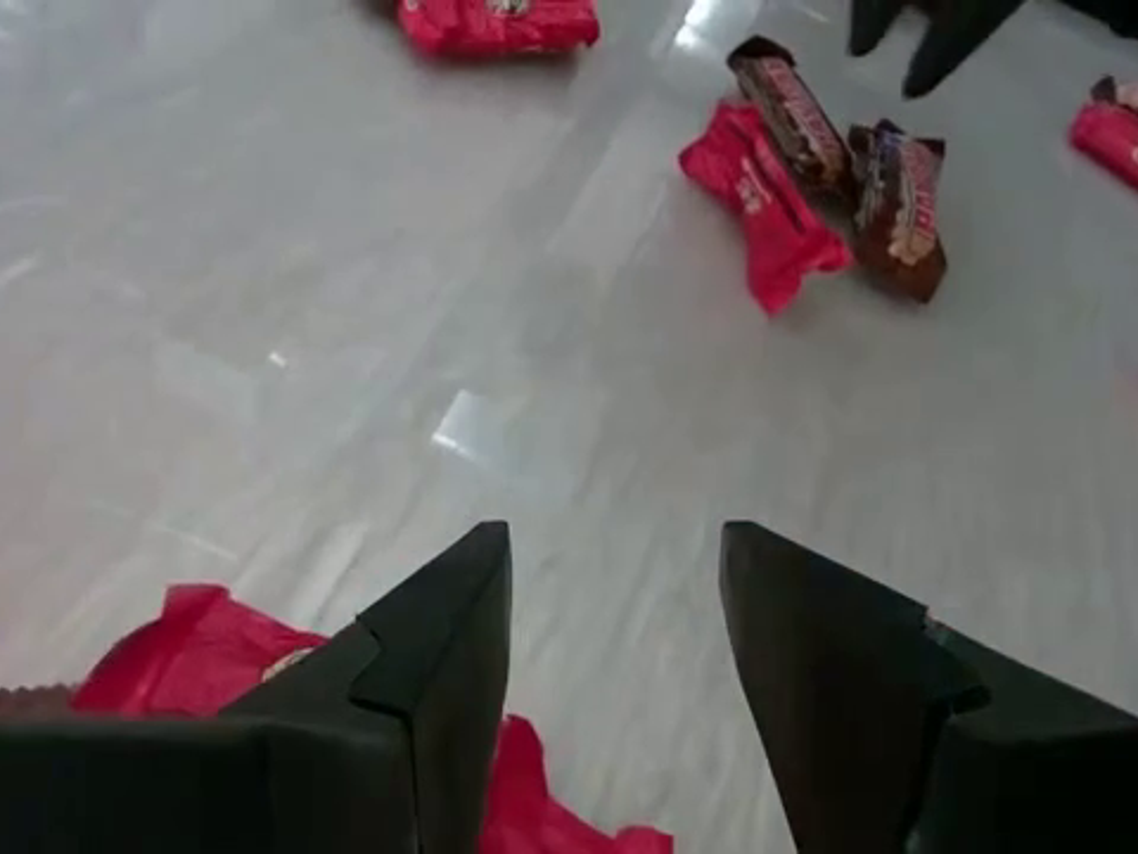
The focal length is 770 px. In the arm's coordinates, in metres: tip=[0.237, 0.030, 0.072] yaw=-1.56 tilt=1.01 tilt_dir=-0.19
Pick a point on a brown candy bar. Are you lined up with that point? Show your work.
Brown candy bar: pixel (902, 250)
Spot straight below the gripper: (486, 726)
Gap right in the picture: about 0.148 m
Gap up in the picture: about 0.180 m
Picture right, in the arm's axes = (cos(yaw), sin(yaw)) = (cos(-1.56), sin(-1.56)) = (0.011, -1.000)
Picture up, in the arm's axes = (-sin(yaw), cos(yaw)) = (1.000, 0.011)
Move = gap right * picture right + gap up * picture up = 0.148 * (0.011, -1.000) + 0.180 * (1.000, 0.011) = (0.182, -0.146) m
Target = tip + move = (0.237, 0.030) + (0.182, -0.146) = (0.419, -0.116) m
Distance to move = sqrt(0.182^2 + (-0.146)^2) = 0.233 m
Lined up (within 0.02 m)? 0.233 >= 0.02, so no
